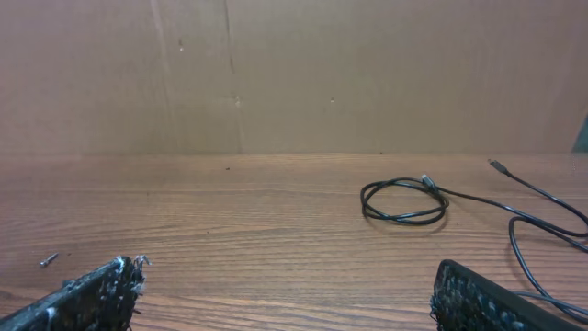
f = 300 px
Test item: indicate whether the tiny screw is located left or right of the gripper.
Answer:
The side of the gripper that the tiny screw is on is the left.
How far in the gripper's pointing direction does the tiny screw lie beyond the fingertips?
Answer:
Depth-wise, along the approach, the tiny screw lies in front of the fingers by 8.5 inches.
